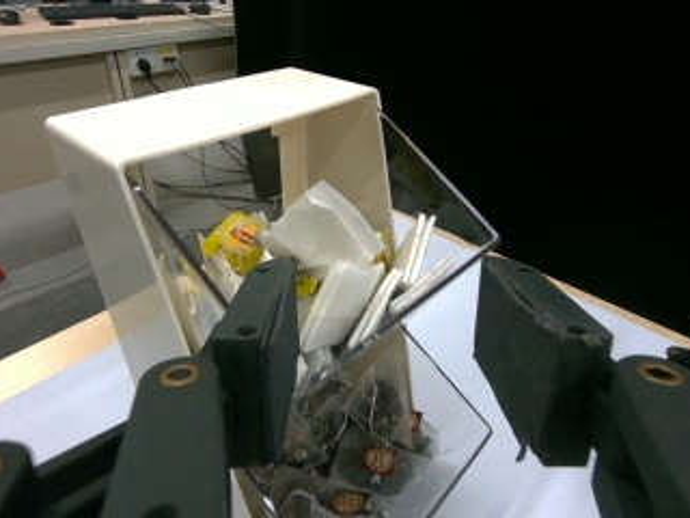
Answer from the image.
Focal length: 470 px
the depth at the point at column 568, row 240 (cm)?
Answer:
112.4 cm.
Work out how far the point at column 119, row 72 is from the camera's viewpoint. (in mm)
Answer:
1435 mm.
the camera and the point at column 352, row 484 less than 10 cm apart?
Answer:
No.
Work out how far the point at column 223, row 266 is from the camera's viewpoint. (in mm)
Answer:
197 mm.
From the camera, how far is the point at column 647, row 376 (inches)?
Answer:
2.6 in.
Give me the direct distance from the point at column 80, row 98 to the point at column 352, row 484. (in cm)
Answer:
152.2 cm.
